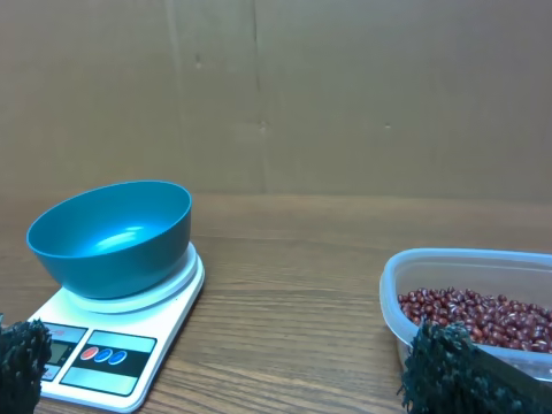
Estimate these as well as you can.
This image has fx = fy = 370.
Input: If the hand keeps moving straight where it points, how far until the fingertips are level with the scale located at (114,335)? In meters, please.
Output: The scale located at (114,335): 0.187 meters.
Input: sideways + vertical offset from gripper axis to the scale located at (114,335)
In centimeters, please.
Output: To line the gripper up with the scale located at (114,335) in its own frame, it should move 10.9 centimeters left and 17.7 centimeters down.
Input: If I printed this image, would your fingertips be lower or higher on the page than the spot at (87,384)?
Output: In the image, the fingertips appear higher than the spot at (87,384).
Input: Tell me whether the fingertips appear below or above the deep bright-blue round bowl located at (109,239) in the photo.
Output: The fingertips appear below the deep bright-blue round bowl located at (109,239) in the photo.
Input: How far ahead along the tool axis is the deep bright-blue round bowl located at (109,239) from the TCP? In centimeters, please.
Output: Approx. 32.3 centimeters.
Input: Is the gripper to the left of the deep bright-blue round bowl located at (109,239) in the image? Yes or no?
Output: No.
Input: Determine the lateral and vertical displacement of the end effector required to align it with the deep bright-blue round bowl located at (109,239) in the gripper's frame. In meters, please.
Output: Move the gripper 0.152 meters left and 0.155 meters down.
